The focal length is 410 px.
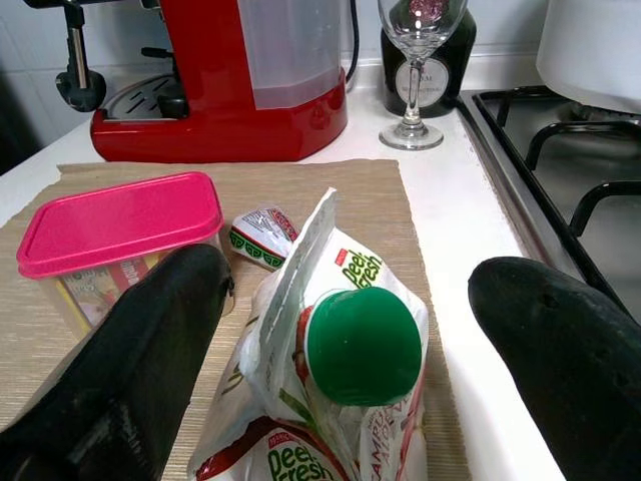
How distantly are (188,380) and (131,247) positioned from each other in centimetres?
11.5

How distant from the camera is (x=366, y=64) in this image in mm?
502

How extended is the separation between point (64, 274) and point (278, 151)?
24.0 centimetres

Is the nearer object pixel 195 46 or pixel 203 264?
pixel 203 264

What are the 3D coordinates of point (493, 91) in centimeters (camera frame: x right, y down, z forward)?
(19.7, -16.4, 46.0)

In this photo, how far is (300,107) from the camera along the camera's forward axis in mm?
364

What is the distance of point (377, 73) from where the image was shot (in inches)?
19.91

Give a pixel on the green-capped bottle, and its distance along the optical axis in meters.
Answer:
(364,343), 0.084 meters

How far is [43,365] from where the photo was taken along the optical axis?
202 millimetres

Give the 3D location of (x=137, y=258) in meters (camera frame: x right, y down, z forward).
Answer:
(-0.081, 0.010, 0.179)

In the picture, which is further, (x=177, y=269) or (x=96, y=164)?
(x=96, y=164)

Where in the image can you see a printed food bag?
(300, 402)

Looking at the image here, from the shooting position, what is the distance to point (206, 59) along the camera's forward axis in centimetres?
33.9

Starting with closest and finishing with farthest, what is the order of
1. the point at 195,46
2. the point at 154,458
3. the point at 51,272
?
the point at 154,458 < the point at 51,272 < the point at 195,46

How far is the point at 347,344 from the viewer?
84 mm

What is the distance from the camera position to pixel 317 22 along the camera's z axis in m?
0.35

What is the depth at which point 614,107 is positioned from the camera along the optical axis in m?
0.31

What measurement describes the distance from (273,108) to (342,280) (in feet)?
0.92

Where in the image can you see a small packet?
[258,235]

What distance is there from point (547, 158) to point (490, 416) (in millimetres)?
233
